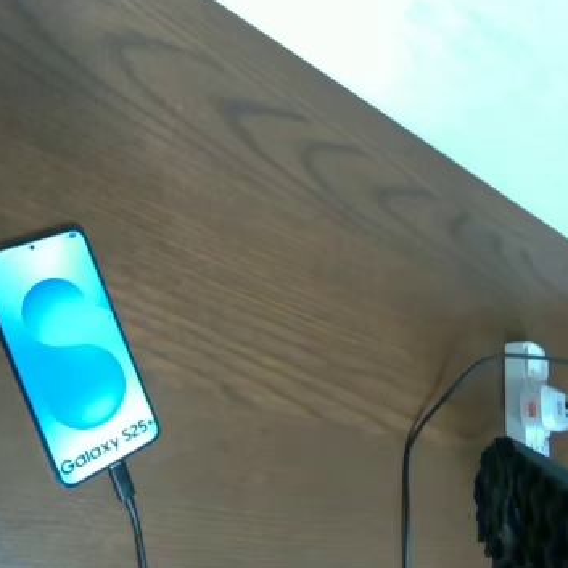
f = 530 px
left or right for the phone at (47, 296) left
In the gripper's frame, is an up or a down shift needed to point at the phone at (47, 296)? down
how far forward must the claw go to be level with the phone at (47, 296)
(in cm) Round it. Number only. 23
